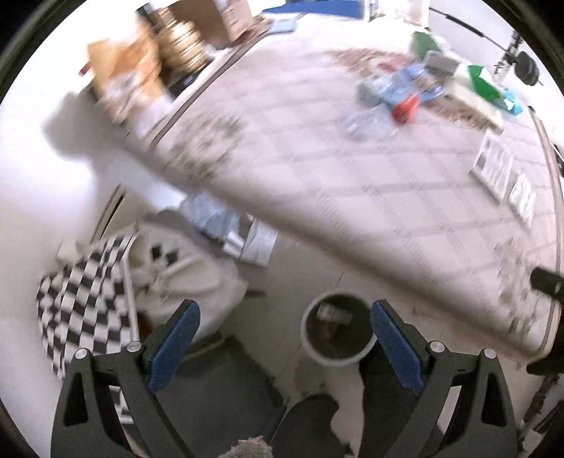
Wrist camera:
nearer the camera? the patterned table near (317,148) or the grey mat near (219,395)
patterned table
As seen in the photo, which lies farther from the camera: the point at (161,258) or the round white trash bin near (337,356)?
round white trash bin near (337,356)
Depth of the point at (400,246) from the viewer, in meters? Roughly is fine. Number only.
0.20
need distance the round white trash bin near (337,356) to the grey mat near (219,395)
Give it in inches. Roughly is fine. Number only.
16
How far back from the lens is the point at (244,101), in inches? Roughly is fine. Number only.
11
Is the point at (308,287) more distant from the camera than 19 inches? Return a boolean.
True
